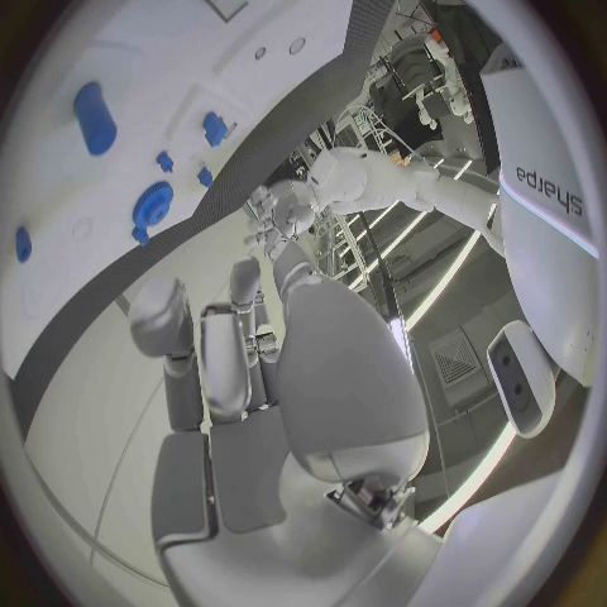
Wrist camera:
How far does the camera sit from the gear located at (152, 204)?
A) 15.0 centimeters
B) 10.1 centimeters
A)
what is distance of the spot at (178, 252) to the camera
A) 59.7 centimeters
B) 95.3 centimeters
B)
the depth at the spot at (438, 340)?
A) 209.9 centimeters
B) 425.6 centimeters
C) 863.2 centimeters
A)
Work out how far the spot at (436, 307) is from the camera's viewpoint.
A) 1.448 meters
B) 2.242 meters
B)
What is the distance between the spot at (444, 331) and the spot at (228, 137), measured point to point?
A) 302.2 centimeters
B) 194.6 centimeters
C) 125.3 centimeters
A)
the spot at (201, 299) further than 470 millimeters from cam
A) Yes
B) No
A)
